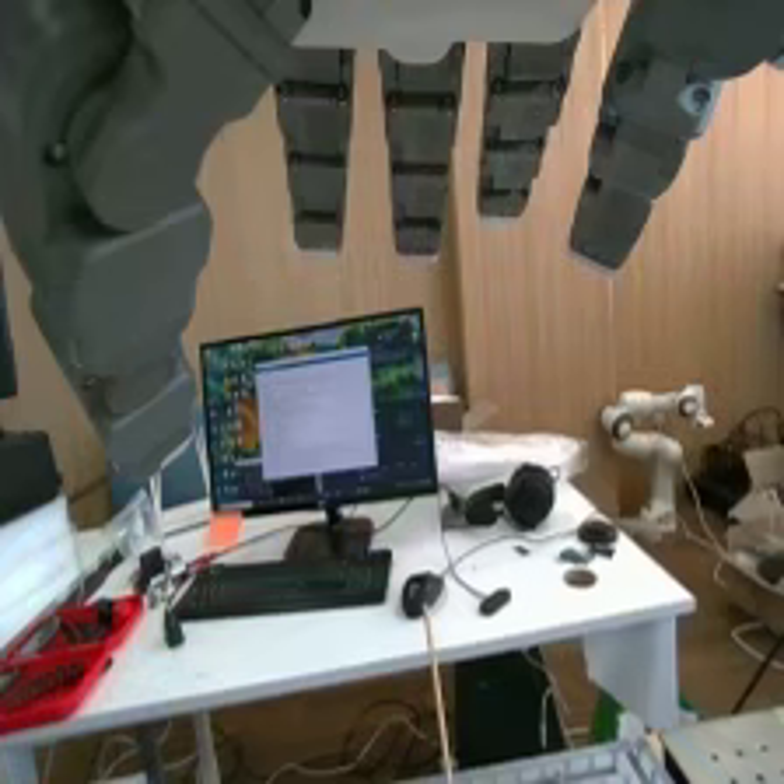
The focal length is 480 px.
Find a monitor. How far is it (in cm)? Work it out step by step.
Location: (330, 418)
Edges: (209, 428), (429, 410)
Size in the image = √((429 - 209)² + (428 - 410)²) = 221 px
Physical size ≈ 53.1 cm
Depth = focal length · physical size / size in the image = 480 · 53.1 / 221 = 115.3 cm
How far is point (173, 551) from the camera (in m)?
1.25
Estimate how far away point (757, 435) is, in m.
2.90
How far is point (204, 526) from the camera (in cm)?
137.3
